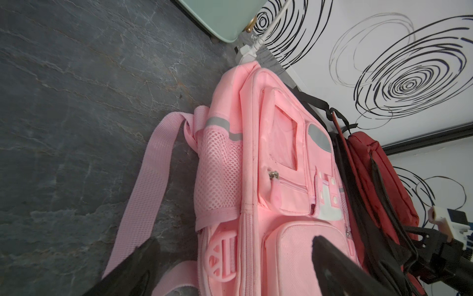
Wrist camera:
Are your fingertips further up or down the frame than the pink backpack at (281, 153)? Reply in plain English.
The fingertips are further down in the frame.
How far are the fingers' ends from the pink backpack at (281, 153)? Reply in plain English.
Something like 0.154 m.
